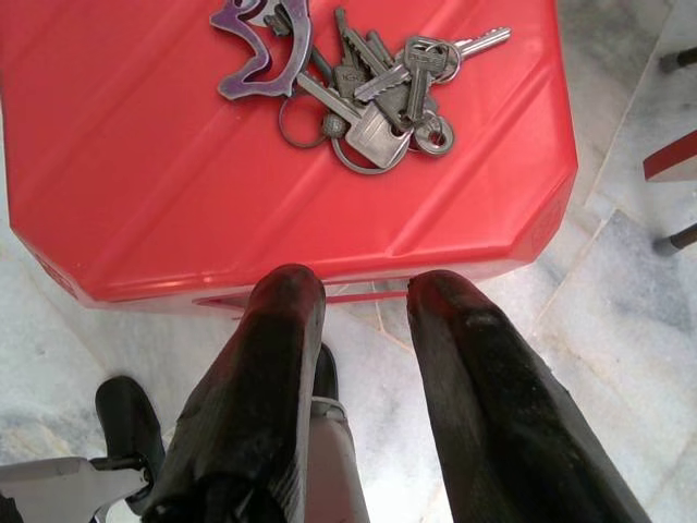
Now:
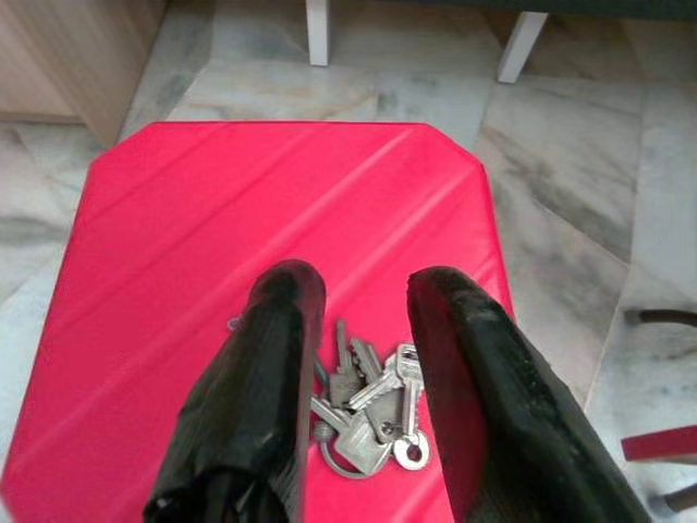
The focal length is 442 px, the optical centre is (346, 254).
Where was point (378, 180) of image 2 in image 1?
out of view
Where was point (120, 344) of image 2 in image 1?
[91, 66]
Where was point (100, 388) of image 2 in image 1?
[84, 114]
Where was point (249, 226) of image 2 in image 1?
out of view
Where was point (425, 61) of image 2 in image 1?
out of view
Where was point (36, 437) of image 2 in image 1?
[33, 169]
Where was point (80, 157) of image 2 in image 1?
out of view
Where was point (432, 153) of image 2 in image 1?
out of view
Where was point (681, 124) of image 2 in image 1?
out of view
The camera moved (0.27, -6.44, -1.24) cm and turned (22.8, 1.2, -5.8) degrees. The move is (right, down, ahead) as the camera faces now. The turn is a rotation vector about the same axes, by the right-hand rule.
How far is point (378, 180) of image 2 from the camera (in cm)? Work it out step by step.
In image 1: out of view, so can't triangulate
Depth by eye ≈ 29.8 cm
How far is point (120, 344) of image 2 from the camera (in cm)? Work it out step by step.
In image 1: (91, 66)
Lens distortion: small
Corrected for the turn = (91, 66) rotated by (-22.8, -1.2, 5.8) degrees = (112, 228)
Parallax in y = 228 - 344 = -116 px
Pixels from centre = 228 - 254 = -26 px
Depth = (focal length * move down - pixels from centre * move ahead) / parallax = (442 * (-6.44) - (-26) * (-1.24)) / (-116) = (-2846.48 - 32.24) / (-116) = -2878.72 / (-116) = 24.8 cm
